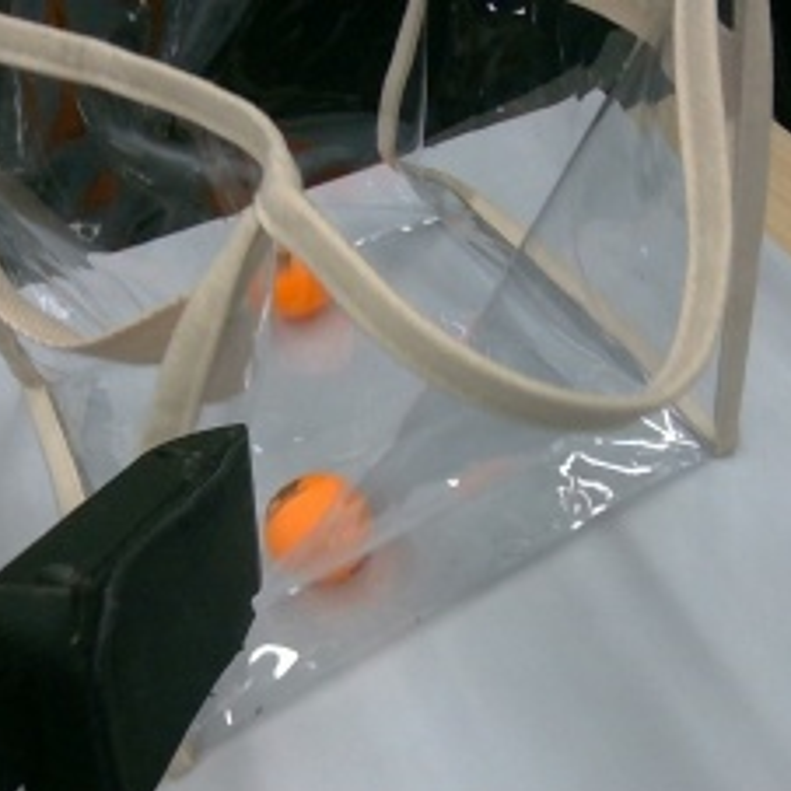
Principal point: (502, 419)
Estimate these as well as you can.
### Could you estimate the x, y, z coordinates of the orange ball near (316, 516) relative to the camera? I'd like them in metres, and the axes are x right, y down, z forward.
-0.067, 0.035, 0.272

